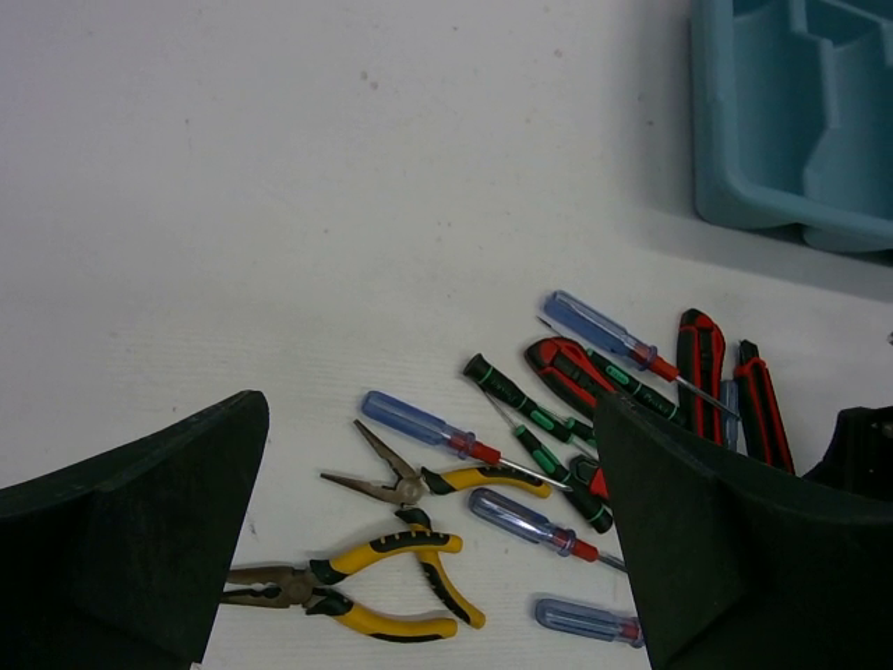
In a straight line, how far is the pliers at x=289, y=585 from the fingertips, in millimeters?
239 millimeters
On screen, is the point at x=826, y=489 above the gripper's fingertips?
no
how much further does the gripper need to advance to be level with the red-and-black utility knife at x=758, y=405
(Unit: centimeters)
16.3 centimeters
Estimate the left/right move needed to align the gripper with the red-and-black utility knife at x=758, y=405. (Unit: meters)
0.263 meters right
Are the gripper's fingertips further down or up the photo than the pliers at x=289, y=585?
up
